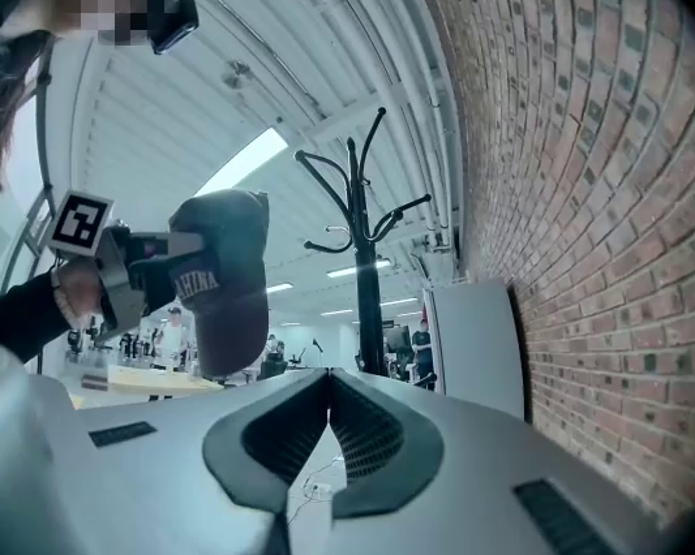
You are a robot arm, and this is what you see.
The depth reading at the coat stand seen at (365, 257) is 0.4 m.
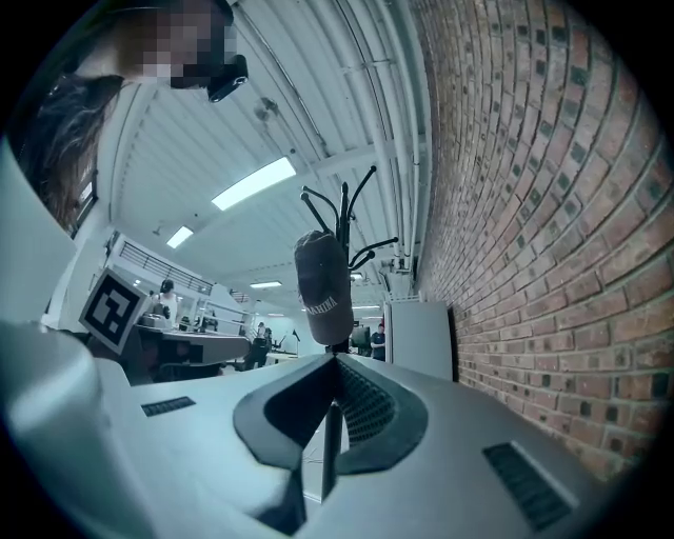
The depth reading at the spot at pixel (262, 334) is 3.5 m.
